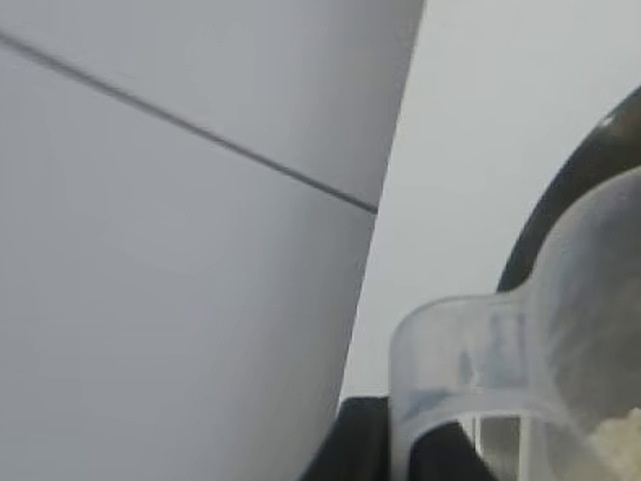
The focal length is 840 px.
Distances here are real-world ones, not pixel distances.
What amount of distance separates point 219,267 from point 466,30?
0.22 meters

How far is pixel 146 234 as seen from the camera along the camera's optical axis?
52.8 centimetres

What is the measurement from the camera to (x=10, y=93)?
48.5 centimetres

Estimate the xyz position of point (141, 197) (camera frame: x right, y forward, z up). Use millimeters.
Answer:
(-108, 527, 26)

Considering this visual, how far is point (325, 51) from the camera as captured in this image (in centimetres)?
61.3

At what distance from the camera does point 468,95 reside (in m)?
0.50

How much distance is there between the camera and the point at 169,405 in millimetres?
528

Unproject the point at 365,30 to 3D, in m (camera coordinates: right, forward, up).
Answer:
(0.035, 0.637, 0.159)

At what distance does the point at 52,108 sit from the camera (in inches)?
19.61

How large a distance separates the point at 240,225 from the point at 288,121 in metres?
0.08

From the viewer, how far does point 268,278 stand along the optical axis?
0.58 meters

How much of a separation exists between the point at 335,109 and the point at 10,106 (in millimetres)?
223

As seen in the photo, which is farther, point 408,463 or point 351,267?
point 351,267

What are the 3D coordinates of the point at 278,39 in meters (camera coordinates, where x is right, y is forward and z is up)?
(-0.028, 0.589, 0.138)

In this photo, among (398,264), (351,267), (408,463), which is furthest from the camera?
(351,267)

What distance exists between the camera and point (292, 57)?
0.60 meters

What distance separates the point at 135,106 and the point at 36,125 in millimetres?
60

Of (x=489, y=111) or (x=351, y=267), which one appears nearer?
(x=489, y=111)

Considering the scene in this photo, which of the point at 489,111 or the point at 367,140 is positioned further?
the point at 367,140

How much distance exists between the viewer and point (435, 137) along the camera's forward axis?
1.671 feet

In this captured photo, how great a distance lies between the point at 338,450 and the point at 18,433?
1.374 ft

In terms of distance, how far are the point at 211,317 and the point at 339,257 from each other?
11.1 centimetres

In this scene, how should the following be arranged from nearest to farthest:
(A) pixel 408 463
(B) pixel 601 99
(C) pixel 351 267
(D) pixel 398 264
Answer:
(A) pixel 408 463
(B) pixel 601 99
(D) pixel 398 264
(C) pixel 351 267
